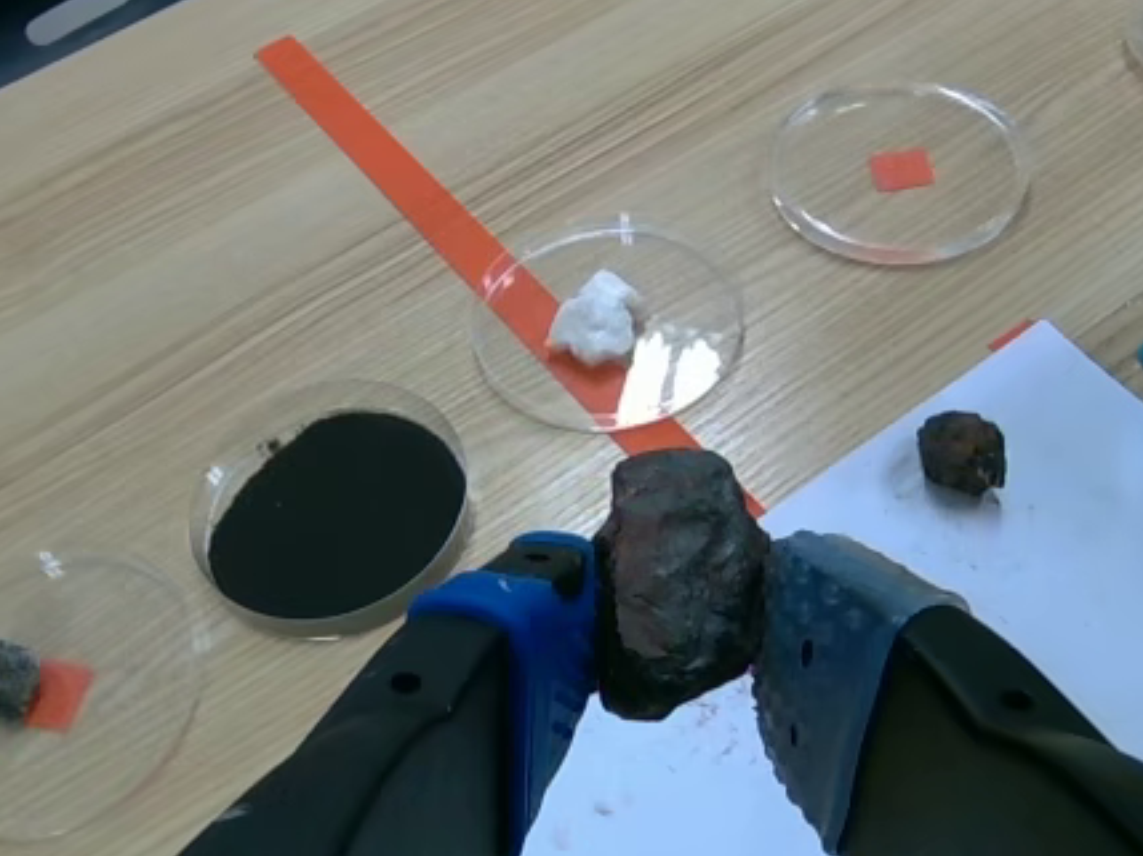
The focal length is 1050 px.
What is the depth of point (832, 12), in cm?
42.4
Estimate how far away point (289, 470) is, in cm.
33.5
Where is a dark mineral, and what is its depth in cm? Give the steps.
Location: (686, 550)
Endpoints: (682, 452), (682, 702)
Apparent span = 702 − 452 = 250 px
True span ≈ 3.1 cm
Distance from the camera = focal length × true span ÷ apparent span = 1050 × 3.1 ÷ 250 = 13.0 cm
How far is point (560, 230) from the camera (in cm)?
37.8
